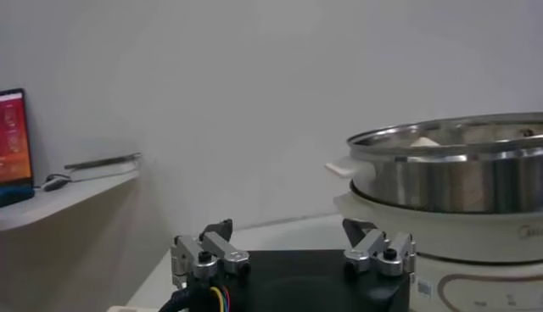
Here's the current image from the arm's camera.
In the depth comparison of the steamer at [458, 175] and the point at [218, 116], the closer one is the steamer at [458, 175].
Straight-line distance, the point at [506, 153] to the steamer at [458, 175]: 44 millimeters.
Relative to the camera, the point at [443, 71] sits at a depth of 686 millimeters.
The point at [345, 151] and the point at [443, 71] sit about 308 millimeters from each other.
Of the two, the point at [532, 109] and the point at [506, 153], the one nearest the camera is the point at [506, 153].
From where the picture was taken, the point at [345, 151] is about 715 millimeters away.
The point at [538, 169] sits 258 millimeters from the camera.
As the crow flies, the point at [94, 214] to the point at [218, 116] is 423 millimeters.
